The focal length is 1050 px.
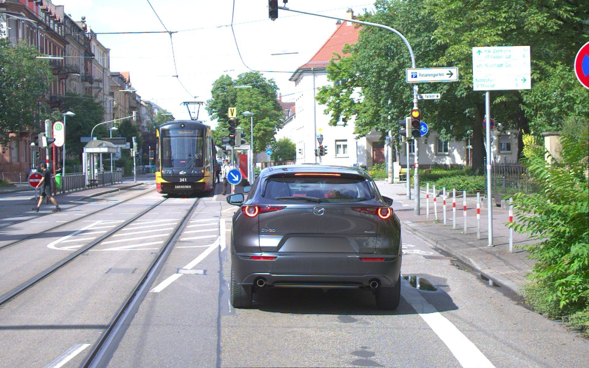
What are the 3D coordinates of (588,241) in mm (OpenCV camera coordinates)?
(2985, 612, 10614)

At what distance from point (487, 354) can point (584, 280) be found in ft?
6.75

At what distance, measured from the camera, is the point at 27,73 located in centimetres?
7260

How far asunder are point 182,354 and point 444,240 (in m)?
13.1

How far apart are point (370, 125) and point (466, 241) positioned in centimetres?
5850

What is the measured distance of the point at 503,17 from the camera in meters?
36.7

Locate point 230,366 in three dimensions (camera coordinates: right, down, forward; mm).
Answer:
(-469, 1406, 7992)

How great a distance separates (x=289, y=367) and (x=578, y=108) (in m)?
19.3

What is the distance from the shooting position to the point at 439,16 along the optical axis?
4744 cm

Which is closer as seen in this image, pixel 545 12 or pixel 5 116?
pixel 545 12

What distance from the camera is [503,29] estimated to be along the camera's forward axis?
36.7 m

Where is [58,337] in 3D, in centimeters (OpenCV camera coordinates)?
(-206, 137, 924)

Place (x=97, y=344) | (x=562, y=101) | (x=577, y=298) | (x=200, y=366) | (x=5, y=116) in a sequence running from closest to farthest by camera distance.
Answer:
(x=200, y=366), (x=97, y=344), (x=577, y=298), (x=562, y=101), (x=5, y=116)

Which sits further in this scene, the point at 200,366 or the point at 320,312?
the point at 320,312

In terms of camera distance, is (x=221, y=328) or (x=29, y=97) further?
(x=29, y=97)

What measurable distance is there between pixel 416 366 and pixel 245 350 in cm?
145

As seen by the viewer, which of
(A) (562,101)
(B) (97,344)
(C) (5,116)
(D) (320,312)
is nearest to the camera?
(B) (97,344)

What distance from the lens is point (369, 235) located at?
10.5m

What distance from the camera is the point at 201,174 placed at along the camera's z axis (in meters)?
46.8

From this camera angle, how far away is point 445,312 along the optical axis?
11.3 metres

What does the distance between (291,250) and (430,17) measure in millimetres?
38011

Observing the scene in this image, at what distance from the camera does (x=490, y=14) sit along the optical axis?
135 feet

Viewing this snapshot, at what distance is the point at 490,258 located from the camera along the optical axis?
16963 mm
